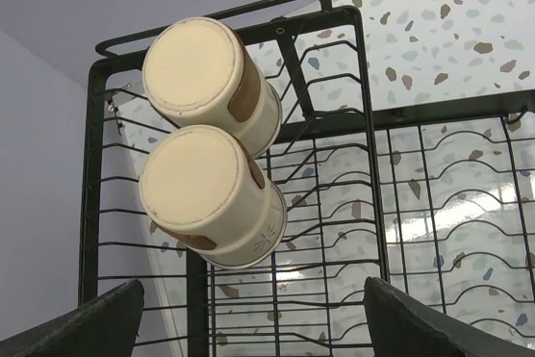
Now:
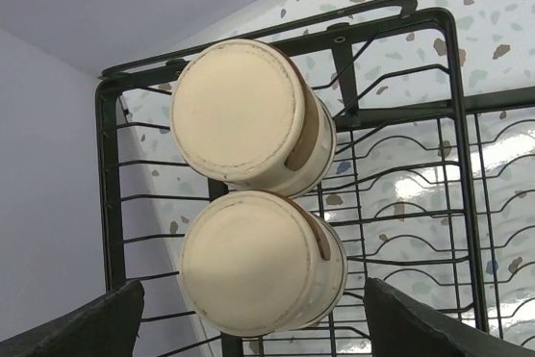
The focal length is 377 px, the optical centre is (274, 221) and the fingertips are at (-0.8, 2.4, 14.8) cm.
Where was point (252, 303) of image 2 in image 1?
[193, 203]
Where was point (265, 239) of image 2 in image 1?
[206, 156]
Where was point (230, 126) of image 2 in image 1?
[187, 76]
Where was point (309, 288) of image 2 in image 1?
[237, 191]
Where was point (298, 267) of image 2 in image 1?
[229, 173]
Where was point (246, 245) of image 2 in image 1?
[192, 162]
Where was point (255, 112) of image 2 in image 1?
[205, 65]
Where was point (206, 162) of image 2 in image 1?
[167, 103]
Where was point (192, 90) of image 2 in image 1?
[162, 52]
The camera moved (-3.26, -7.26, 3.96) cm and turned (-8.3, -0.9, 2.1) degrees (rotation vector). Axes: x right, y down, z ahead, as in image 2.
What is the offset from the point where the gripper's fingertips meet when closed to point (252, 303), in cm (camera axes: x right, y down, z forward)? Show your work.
In image 1: (193, 203)
Lens distortion: small
With the camera's turn undone = (193, 203) rotated by (8.3, 0.9, -2.1) degrees = (196, 151)
Disparity in y = 151 - 303 = -152 px
Pixels from centre = 151 - 221 = -70 px
Depth = (focal length · move down - pixels from centre · move ahead) / disparity = (377 · (-7.26) - (-70) · 3.96) / (-152) = (-2737.02 - (-277.2)) / (-152) = -2459.82 / (-152) = 16.2 cm
Right of the camera = (x - centre x) · depth / focal length = (252 - 274) · 16.2 / 377 = -0.9 cm
Down from the camera = (y - centre y) · depth / focal length = (303 - 221) · 16.2 / 377 = 3.5 cm
Offset = (right, down, depth) - fingertips = (-0.9, 3.5, 16.2) - (-0.8, 2.4, 14.8) = (-0.1, 1.1, 1.4) cm
If I closed now, would that point be between the fingertips? maybe
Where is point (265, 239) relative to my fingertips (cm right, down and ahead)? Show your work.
In image 1: (206, 156)
Lens distortion: small
With the camera's turn undone = (206, 156) rotated by (8.3, 0.9, -2.1) degrees = (206, 101)
Disparity in y = 101 - 239 = -138 px
Pixels from centre = 101 - 221 = -120 px
Depth = (focal length · move down - pixels from centre · move ahead) / disparity = (377 · (-7.26) - (-120) · 3.96) / (-138) = (-2737.02 - (-475.2)) / (-138) = -2261.82 / (-138) = 16.4 cm
Right of the camera = (x - centre x) · depth / focal length = (265 - 274) · 16.4 / 377 = -0.4 cm
Down from the camera = (y - centre y) · depth / focal length = (239 - 221) · 16.4 / 377 = 0.8 cm
Offset = (right, down, depth) - fingertips = (-0.4, 0.8, 16.4) - (-0.8, 2.4, 14.8) = (0.4, -1.6, 1.6) cm
If I closed now, would that point be between the fingertips? no
